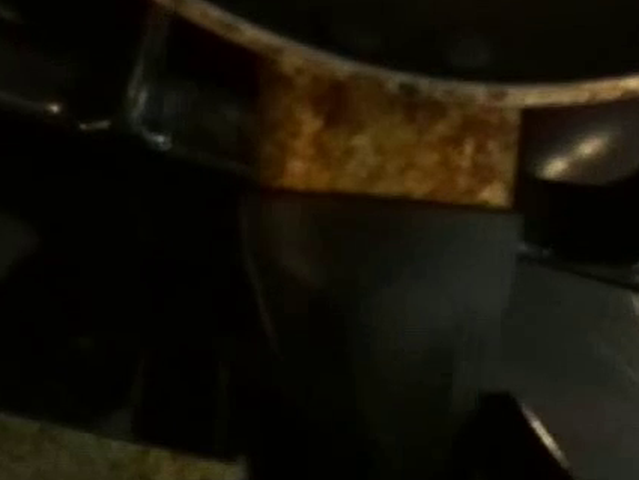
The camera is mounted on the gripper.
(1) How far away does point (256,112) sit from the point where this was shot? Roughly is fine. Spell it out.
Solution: sixteen centimetres
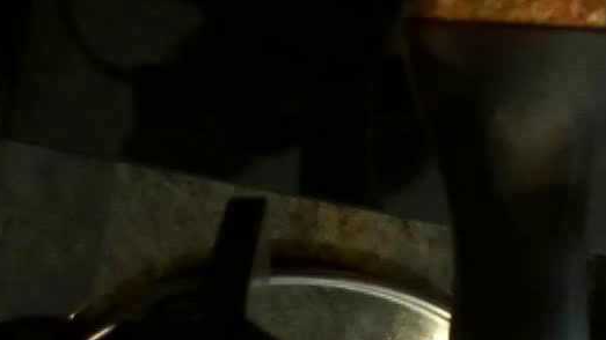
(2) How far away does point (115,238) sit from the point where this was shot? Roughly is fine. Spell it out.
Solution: twenty-six centimetres
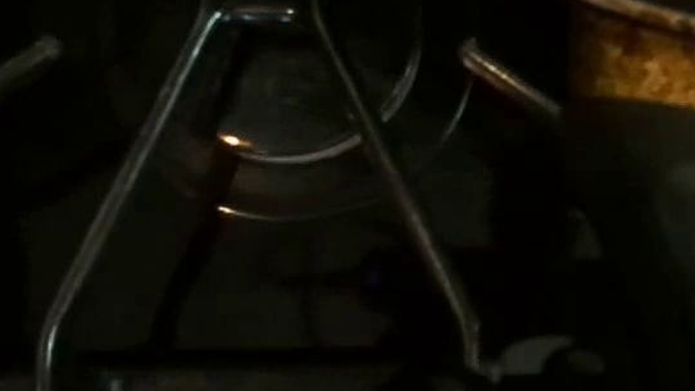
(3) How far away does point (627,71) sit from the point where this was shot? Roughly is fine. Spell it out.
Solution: sixteen centimetres
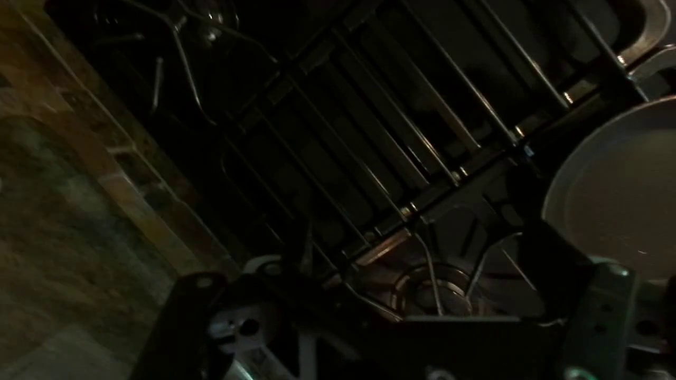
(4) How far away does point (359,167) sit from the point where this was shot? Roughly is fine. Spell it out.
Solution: forty-four centimetres
